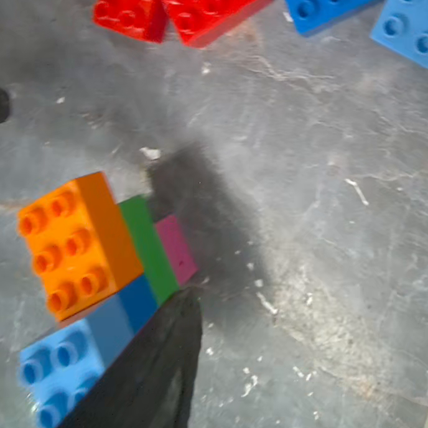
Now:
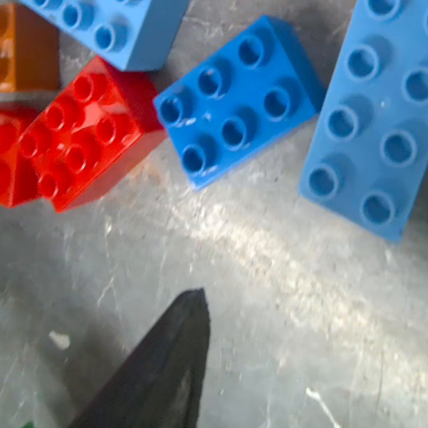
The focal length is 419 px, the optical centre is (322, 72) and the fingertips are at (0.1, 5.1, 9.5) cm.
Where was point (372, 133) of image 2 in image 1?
[426, 1]
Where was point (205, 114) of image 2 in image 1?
out of view
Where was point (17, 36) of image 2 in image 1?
out of view
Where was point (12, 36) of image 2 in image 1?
out of view
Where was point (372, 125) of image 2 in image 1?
out of view
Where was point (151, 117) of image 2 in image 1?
out of view
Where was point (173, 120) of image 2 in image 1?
out of view
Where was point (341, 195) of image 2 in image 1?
[403, 36]
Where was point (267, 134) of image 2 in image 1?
out of view
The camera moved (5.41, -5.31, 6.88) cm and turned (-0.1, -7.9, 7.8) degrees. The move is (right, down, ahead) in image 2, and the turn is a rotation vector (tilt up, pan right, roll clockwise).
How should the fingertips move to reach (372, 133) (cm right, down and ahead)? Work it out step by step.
In image 1: (426, 1)
Lens distortion: small, but non-square pixels can throw off triangulation
Estimated depth ≈ 11.3 cm
Right of the camera ≈ 1.4 cm
Down from the camera ≈ 1.5 cm
Offset = (right, down, depth) − fingertips = (1.4, 1.5, 11.3) − (0.1, 5.1, 9.5) = (1.3, -3.6, 1.8) cm
Between the fingers? no
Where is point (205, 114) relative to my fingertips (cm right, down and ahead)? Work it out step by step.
In image 1: out of view, so can't triangulate
Estimated depth ≈ 13.1 cm
Right of the camera = (x − centre x) × depth / focal length = (205 − 322) × 13.1 / 419 = -3.7 cm
Down from the camera = (y − centre y) × depth / focal length = (114 − 72) × 13.1 / 419 = 1.3 cm
Offset = (right, down, depth) − fingertips = (-3.7, 1.3, 13.1) − (0.1, 5.1, 9.5) = (-3.8, -3.8, 3.6) cm
Between the fingers? no
